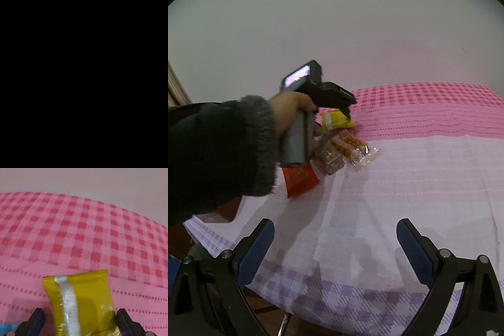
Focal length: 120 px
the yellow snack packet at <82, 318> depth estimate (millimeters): 91
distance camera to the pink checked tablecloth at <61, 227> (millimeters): 173
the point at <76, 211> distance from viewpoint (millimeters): 199
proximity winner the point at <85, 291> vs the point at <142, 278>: point at <85, 291>
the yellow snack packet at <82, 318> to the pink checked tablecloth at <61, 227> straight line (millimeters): 125
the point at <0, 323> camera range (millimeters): 90
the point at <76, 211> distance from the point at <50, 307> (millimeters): 153
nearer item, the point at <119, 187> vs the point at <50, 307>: point at <50, 307>
